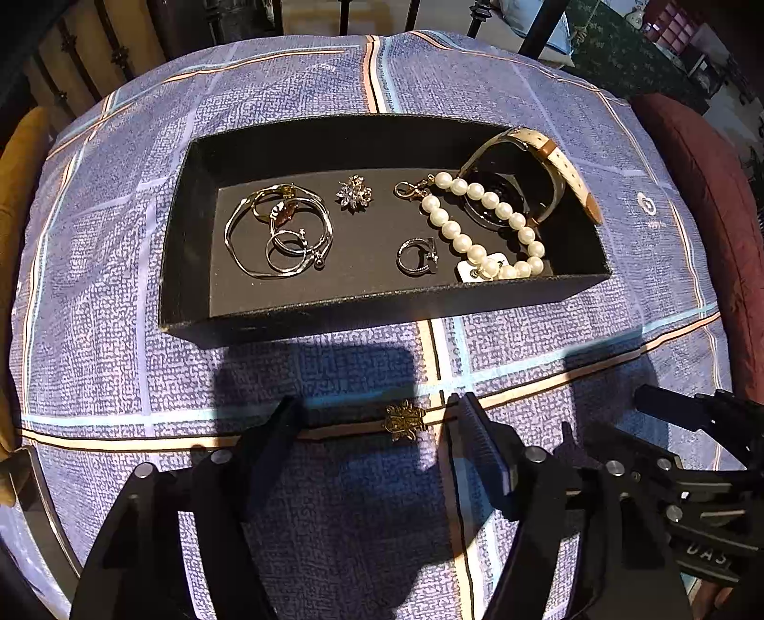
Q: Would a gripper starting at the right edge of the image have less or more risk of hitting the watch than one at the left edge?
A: more
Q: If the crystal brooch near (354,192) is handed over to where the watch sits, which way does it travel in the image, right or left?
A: right
